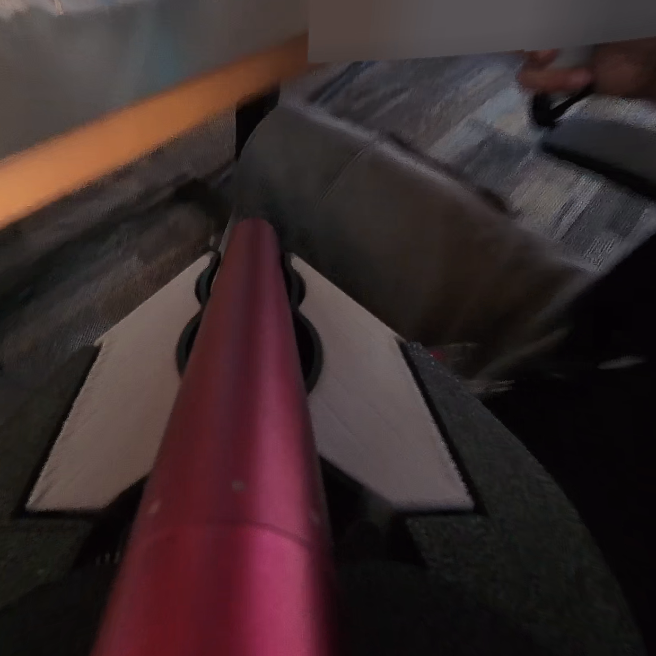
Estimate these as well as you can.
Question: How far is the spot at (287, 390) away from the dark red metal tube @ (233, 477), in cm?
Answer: approx 2.1 cm

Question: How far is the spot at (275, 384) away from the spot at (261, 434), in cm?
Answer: approx 1.2 cm

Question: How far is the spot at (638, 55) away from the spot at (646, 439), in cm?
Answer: approx 27.5 cm

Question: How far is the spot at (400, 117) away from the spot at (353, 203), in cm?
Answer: approx 149.0 cm

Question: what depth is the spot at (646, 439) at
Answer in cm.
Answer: 21.2 cm from the camera.

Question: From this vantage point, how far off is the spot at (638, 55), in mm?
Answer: Maybe 326 mm.

